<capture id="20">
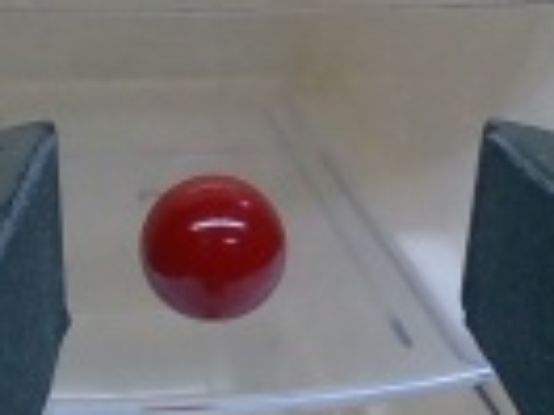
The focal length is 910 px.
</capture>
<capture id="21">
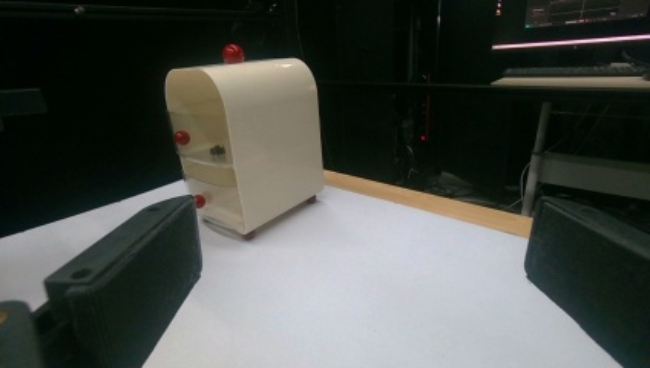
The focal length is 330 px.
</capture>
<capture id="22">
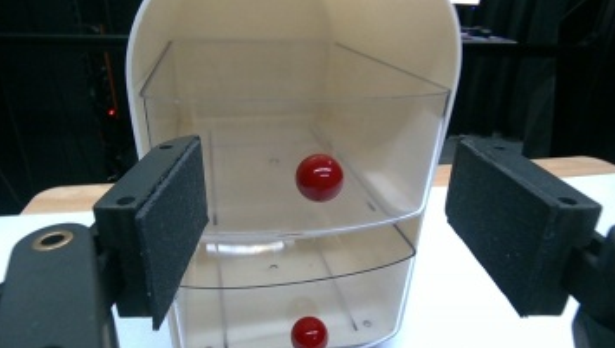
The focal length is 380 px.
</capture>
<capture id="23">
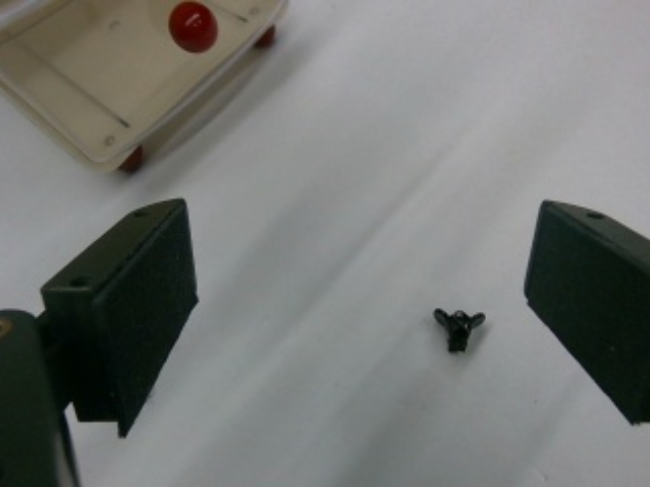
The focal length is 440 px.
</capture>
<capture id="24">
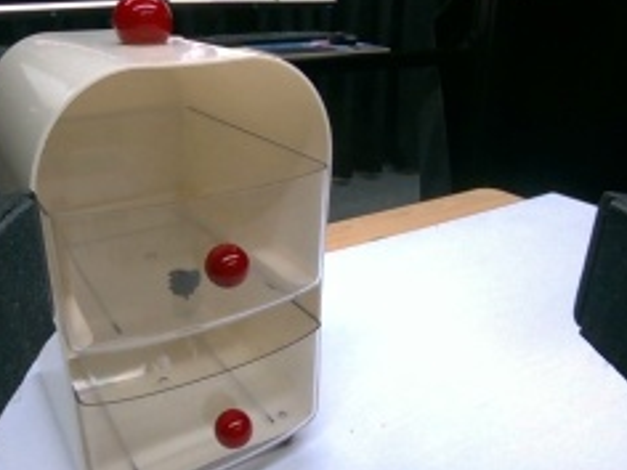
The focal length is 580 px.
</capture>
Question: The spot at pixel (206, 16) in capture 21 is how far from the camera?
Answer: 114.8 cm

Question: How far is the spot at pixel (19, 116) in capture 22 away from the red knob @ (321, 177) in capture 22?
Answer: 136.5 cm

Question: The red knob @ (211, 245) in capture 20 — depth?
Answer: 10.4 cm

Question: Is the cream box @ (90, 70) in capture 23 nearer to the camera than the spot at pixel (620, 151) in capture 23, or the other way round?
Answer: the spot at pixel (620, 151) in capture 23

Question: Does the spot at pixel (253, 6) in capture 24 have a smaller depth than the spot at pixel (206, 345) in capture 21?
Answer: nope

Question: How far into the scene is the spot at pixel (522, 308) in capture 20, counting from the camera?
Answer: 9.7 cm

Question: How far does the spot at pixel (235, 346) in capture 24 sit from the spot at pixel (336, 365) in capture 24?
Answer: 14.6 cm

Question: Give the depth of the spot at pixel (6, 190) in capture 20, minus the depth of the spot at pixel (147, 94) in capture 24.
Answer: -27.0 cm

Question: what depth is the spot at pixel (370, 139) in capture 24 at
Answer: 291.1 cm

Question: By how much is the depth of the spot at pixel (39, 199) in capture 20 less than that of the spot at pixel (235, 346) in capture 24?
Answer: 16.7 cm

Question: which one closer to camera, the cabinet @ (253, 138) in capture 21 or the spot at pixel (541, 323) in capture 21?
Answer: the spot at pixel (541, 323) in capture 21

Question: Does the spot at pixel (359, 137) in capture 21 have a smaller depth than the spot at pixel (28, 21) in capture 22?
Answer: nope

